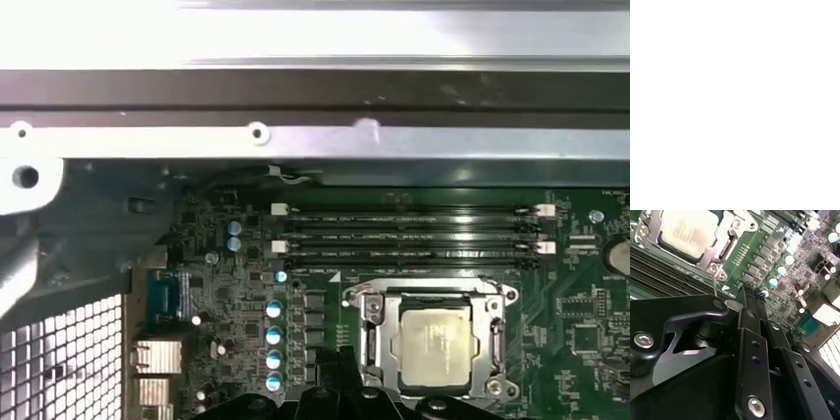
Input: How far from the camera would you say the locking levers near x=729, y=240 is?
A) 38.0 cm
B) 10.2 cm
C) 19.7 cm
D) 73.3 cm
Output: C) 19.7 cm
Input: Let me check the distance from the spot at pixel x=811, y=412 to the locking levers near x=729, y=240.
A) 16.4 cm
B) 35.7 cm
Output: A) 16.4 cm
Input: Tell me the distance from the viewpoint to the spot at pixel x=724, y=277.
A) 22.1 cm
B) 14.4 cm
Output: A) 22.1 cm
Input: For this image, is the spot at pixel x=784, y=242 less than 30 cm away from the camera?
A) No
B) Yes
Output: B) Yes
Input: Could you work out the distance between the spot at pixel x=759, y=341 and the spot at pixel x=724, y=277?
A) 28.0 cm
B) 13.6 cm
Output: B) 13.6 cm
